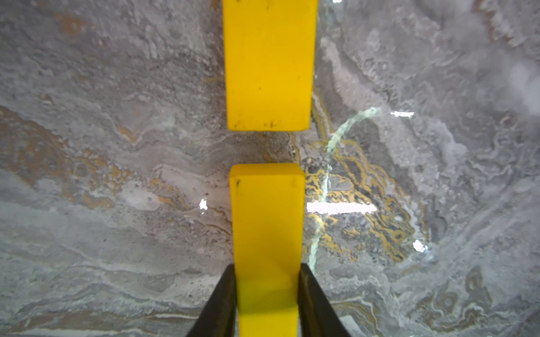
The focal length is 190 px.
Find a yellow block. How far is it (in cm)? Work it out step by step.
Location: (269, 28)
Endpoints: (225, 65), (313, 65)
Span in the image = 313 - 225 = 88 px
Physical span ≈ 2.9 cm
Distance = focal length × physical span / span in the image = 190 × 2.9 / 88 = 6.3 cm
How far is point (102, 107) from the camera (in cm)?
7.7
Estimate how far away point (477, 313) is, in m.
0.122
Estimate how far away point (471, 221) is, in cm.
10.2
